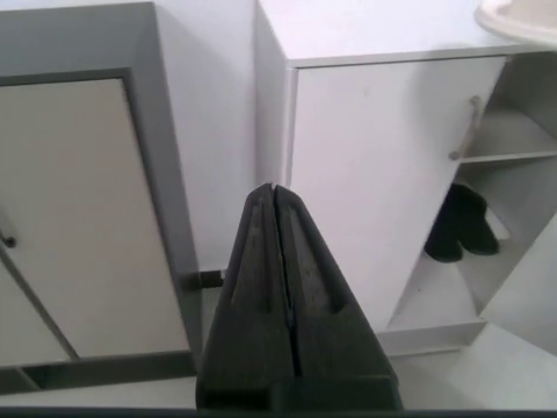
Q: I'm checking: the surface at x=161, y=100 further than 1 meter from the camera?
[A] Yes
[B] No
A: [B] No
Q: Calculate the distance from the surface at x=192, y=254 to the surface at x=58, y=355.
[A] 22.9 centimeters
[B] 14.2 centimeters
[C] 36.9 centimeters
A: [C] 36.9 centimeters
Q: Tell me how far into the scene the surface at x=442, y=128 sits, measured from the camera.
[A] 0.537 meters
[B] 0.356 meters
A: [A] 0.537 meters
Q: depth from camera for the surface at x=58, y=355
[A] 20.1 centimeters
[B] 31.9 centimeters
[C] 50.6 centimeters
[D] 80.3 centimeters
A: [D] 80.3 centimeters
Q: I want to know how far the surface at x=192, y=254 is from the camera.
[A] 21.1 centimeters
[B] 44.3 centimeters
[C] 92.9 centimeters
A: [C] 92.9 centimeters
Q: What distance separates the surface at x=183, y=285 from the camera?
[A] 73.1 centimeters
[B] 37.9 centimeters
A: [A] 73.1 centimeters
